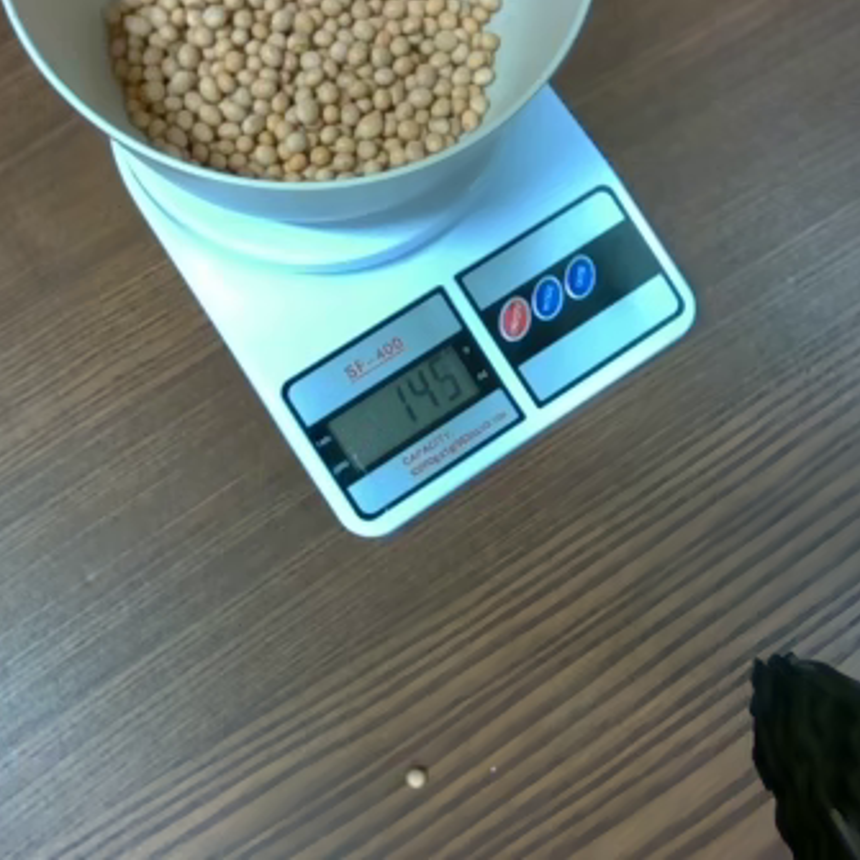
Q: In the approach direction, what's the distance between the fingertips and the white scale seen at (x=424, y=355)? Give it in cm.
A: 19.7
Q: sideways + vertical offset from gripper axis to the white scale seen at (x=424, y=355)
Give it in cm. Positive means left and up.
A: (-1.2, -4.2)
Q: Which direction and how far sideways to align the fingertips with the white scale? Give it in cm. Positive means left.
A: -1.2
